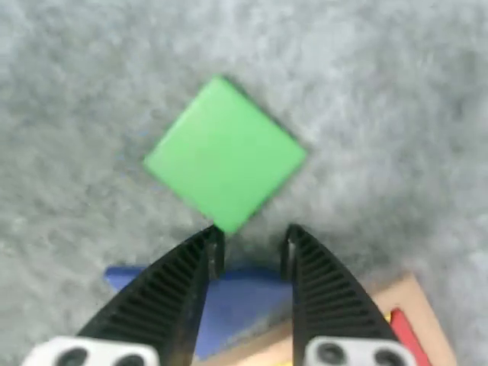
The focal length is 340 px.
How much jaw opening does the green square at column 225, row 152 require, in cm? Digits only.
3.5
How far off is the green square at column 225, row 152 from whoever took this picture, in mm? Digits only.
97
